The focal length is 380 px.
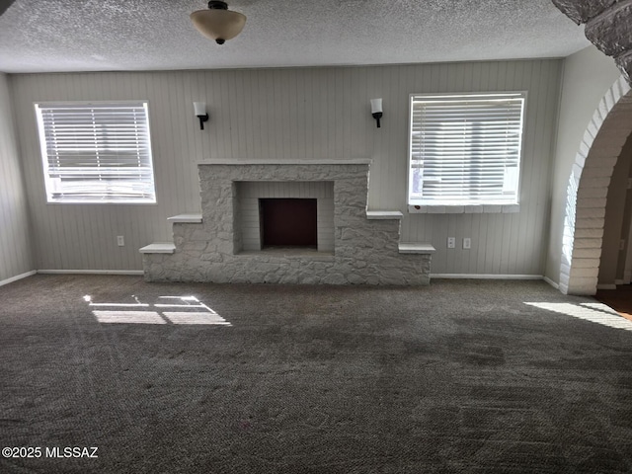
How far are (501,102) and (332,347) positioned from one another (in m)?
3.21

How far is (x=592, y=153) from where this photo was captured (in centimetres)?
338

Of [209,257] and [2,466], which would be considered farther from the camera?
[209,257]

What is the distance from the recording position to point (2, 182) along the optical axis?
430 cm

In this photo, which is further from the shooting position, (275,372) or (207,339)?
(207,339)

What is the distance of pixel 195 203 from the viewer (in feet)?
14.7

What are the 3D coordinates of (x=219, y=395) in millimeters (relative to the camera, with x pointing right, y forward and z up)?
(-556, 2168, -915)

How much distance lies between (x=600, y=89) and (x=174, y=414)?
4.07 meters

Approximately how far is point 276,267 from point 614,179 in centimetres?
363

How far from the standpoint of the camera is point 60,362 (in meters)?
2.55

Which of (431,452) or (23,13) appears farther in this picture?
(23,13)

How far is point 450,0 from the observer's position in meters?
2.47

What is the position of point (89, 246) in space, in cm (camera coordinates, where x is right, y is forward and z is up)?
(-280, 464, -12)

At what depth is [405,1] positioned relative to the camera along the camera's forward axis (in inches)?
97.7

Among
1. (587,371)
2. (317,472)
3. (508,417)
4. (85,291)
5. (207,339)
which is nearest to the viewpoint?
(317,472)

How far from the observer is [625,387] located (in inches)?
86.4

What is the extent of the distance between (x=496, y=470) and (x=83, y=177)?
495cm

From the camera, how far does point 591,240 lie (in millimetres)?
3625

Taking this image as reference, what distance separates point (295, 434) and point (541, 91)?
4.10 m

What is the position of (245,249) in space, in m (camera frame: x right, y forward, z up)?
(-0.86, 4.55, -0.15)

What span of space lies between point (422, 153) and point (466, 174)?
0.55 meters

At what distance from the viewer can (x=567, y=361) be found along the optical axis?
98.1 inches

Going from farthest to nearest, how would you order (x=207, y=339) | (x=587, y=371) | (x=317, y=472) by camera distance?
(x=207, y=339) → (x=587, y=371) → (x=317, y=472)
